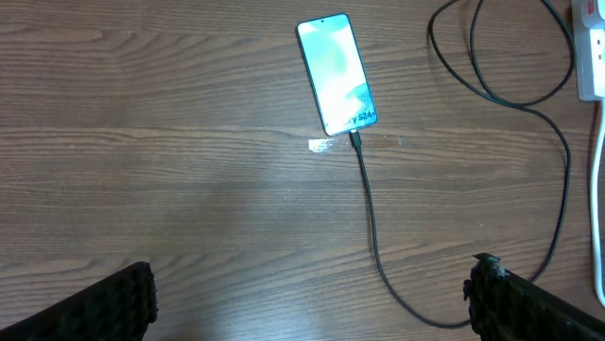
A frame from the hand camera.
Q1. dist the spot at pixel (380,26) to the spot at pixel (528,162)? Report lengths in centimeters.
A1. 30.2 cm.

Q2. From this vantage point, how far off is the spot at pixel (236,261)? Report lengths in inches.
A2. 15.6 in.

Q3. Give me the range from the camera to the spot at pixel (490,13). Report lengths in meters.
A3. 0.459 m.

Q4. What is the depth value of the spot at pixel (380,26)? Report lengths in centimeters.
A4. 43.4 cm.

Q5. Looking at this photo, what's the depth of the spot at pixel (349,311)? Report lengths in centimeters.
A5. 41.6 cm.

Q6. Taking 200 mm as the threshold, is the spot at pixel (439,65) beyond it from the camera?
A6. Yes.

